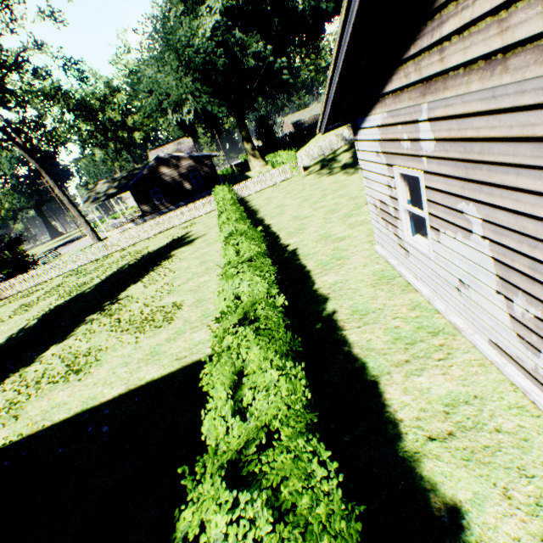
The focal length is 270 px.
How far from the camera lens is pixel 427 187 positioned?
4.23m

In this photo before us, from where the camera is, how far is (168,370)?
21.9ft

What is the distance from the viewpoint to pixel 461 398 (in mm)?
3742

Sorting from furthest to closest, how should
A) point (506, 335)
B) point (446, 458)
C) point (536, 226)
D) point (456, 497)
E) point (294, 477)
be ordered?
point (506, 335) > point (446, 458) > point (456, 497) > point (536, 226) > point (294, 477)

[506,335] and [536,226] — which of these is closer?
[536,226]

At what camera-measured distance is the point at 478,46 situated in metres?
2.53

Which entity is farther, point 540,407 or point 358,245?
point 358,245

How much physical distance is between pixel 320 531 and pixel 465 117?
4004 millimetres

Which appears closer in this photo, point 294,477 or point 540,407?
point 294,477

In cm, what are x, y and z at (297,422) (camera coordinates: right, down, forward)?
(25, 143, 257)

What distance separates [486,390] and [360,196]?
11.0 meters

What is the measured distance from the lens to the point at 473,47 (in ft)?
8.46

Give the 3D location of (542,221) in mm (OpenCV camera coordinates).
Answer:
(2500, -458, 2504)

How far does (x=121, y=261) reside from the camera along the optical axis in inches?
802

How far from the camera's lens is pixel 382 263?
739 cm

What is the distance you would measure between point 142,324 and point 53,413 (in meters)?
3.30

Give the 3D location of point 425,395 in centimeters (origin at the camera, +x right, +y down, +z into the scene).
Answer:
(224, 181, 395)

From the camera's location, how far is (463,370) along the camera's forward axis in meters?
4.07

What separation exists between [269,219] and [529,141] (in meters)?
13.6

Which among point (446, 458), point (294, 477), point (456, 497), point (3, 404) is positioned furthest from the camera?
point (3, 404)

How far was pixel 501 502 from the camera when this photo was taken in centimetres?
276

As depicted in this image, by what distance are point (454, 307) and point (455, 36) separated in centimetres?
382

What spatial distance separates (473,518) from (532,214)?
10.1 ft
